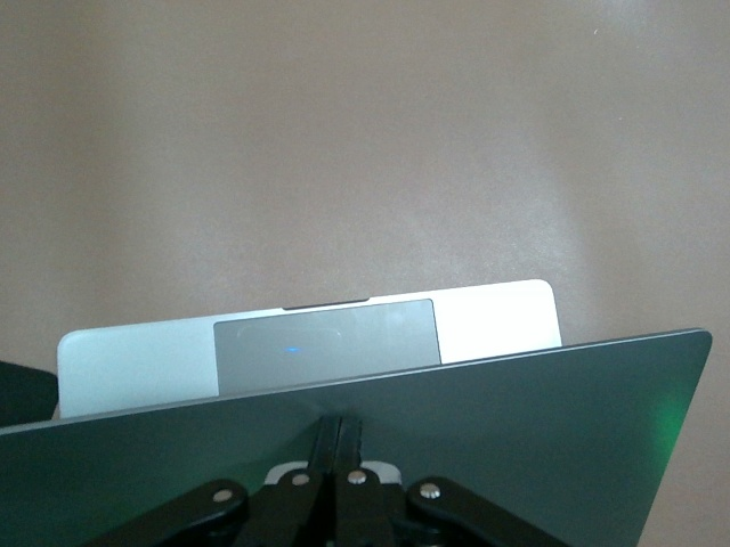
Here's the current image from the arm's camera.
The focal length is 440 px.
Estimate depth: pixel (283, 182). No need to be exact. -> 287 millimetres
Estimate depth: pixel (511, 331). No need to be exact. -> 290 millimetres
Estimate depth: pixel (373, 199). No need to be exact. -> 295 millimetres
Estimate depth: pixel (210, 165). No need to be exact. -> 281 millimetres
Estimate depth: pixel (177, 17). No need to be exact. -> 293 millimetres
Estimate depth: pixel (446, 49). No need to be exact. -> 321 millimetres
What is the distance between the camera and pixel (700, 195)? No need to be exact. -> 336 millimetres
